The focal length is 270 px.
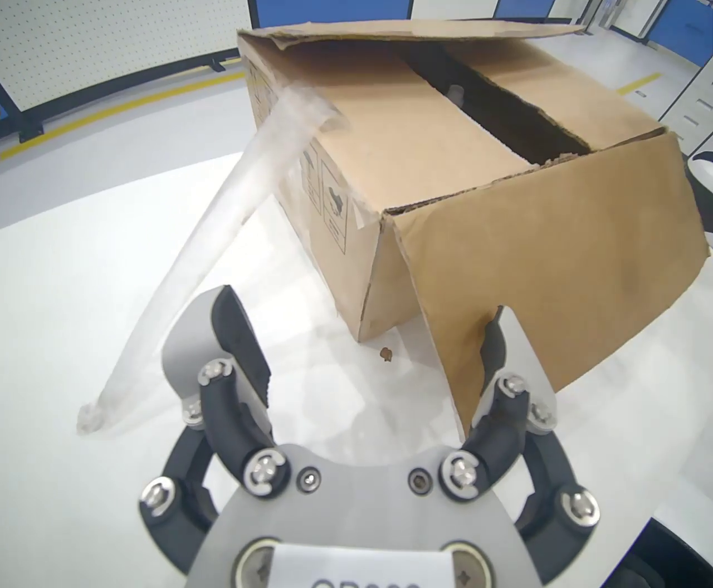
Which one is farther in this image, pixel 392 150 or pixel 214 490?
pixel 214 490

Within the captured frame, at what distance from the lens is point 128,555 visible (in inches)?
6.42

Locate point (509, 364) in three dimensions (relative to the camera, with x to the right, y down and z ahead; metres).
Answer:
(0.051, 0.024, 0.090)

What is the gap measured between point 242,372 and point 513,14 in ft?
14.87

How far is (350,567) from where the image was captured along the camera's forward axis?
0.153 feet

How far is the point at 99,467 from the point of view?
0.613 ft

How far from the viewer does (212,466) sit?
19.6cm

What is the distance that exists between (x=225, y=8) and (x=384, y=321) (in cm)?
232.7

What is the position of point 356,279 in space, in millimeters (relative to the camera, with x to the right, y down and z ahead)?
(-3, -10, 179)

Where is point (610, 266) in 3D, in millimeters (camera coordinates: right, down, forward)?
(163, -18, 166)

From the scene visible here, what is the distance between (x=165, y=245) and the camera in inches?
11.46

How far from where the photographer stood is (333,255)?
20.4 cm

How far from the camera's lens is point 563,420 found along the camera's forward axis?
0.778ft

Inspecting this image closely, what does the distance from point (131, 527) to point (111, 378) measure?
11.7 centimetres

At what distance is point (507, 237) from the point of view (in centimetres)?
13.5

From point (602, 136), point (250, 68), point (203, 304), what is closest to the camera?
point (203, 304)

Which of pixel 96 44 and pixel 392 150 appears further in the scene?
pixel 96 44

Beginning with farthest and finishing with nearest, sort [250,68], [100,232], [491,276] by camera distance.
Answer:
1. [100,232]
2. [250,68]
3. [491,276]

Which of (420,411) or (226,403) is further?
(420,411)

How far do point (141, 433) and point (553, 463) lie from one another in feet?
0.89

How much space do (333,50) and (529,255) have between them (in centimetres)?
21.8

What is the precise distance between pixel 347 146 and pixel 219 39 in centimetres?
228.7

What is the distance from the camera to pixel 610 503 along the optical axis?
0.671ft
